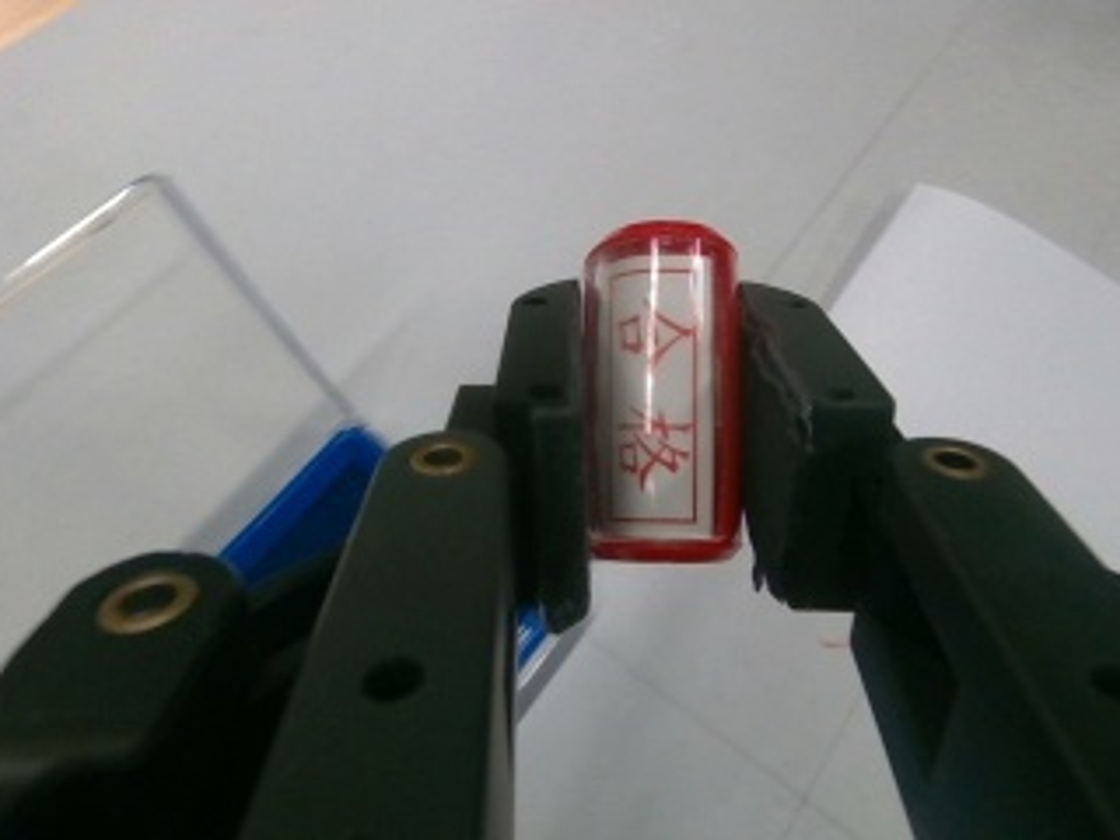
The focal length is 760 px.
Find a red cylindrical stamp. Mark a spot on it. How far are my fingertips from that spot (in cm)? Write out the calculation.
Where the fingertips would meet: pixel (639, 387), depth: about 10.8 cm
Red cylindrical stamp: pixel (659, 271), depth: about 10.4 cm
Ahead = object depth - fingertip depth = 10.4 - 10.8 = -0.4 cm
Right of the fingertips: about 0.3 cm
Down from the fingertips: about -1.6 cm
Straight-line distance = sqrt(ahead^2 + right^2 + down^2) = sqrt((-0.4)^2 + 0.3^2 + (-1.6)^2) = 1.7 cm
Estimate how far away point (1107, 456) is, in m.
0.236
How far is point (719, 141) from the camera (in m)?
0.294
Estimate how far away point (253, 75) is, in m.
0.298
